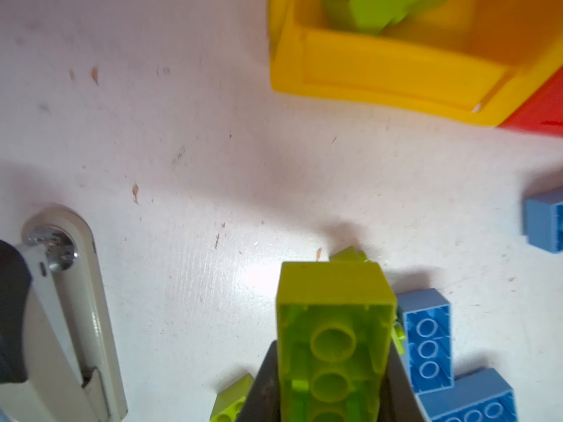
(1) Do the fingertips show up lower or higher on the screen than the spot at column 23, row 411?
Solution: higher
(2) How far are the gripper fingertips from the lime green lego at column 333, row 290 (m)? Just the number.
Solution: 0.041
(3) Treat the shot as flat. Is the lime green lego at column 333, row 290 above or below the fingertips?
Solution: above
